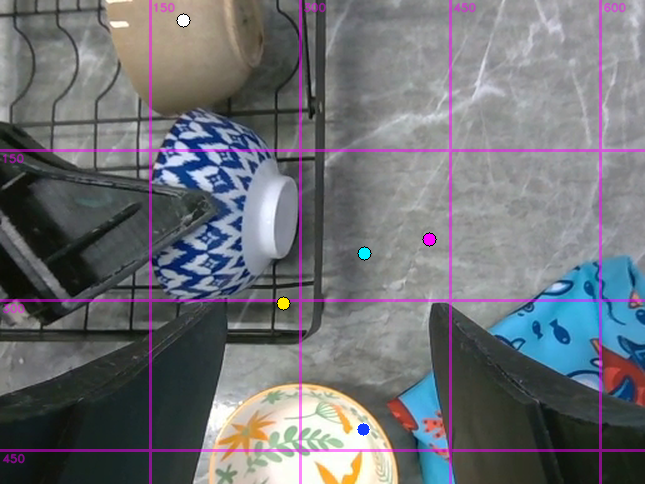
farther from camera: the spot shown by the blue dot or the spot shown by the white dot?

spot shown by the blue dot

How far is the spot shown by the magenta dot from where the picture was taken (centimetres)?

36.3

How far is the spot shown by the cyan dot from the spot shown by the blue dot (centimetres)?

12.6

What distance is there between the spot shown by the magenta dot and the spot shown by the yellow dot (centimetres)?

11.9

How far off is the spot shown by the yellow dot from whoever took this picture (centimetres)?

37.2

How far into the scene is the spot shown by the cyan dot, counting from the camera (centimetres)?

36.9

